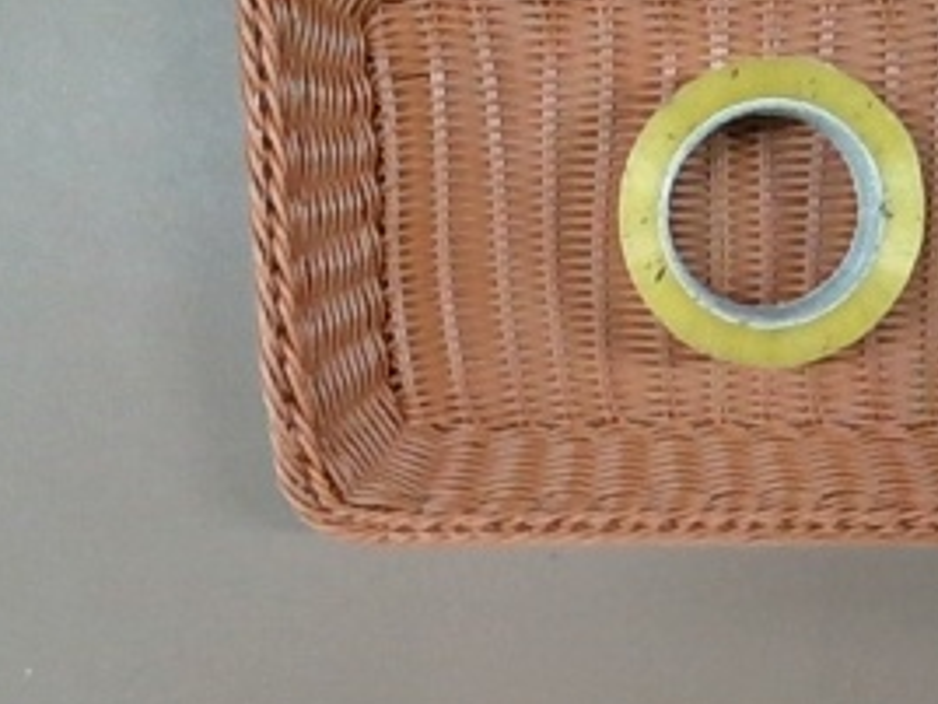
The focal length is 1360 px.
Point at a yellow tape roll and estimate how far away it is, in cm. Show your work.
Position in the image: (761, 334)
Endpoints: (773, 57), (773, 366)
Size in the image = 366 - 57 = 309 px
True size: about 11.2 cm
Distance = focal length * true size / size in the image = 1360 * 11.2 / 309 = 49.3 cm
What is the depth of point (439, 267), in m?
0.55
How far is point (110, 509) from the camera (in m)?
0.58
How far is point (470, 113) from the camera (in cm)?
54.1
